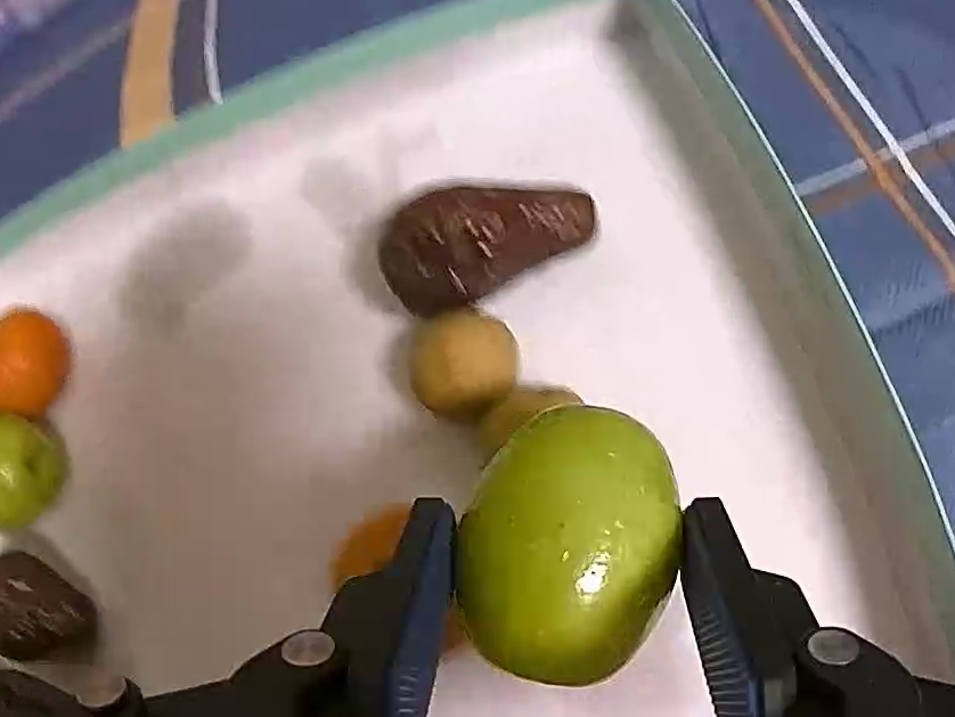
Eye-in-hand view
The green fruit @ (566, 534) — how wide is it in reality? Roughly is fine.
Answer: 3 cm
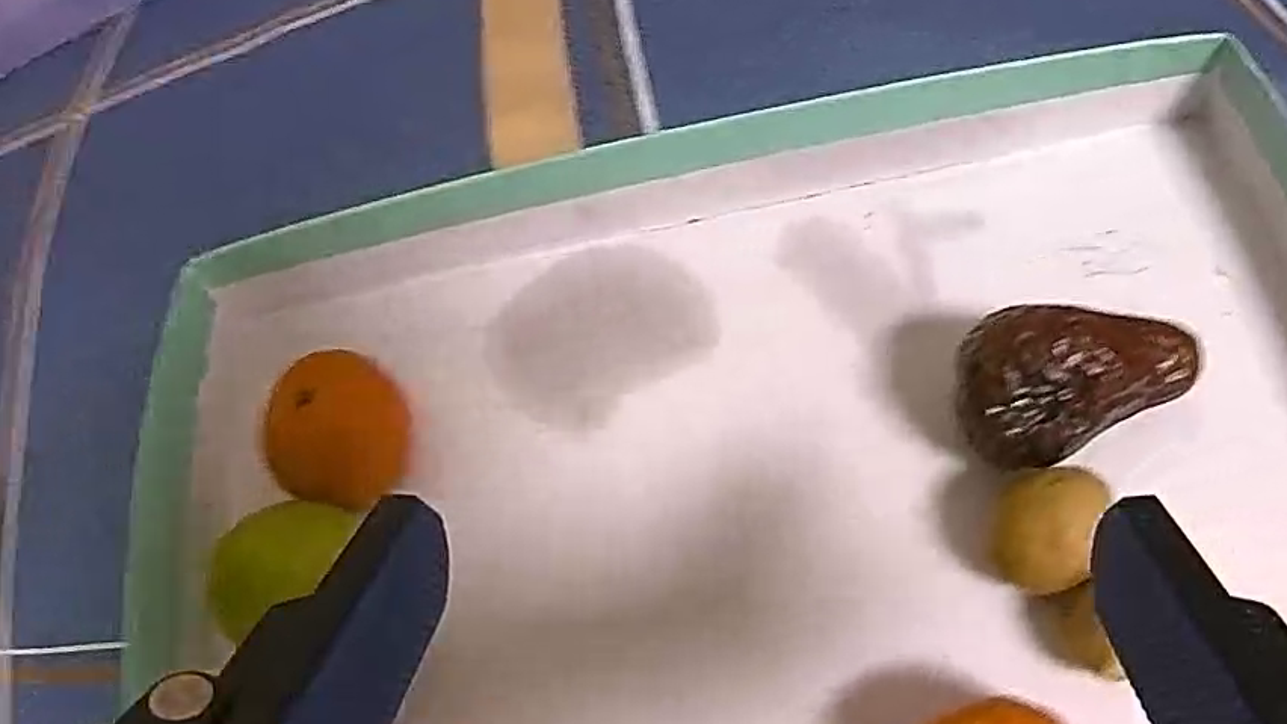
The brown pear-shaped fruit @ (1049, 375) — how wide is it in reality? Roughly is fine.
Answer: 3 cm
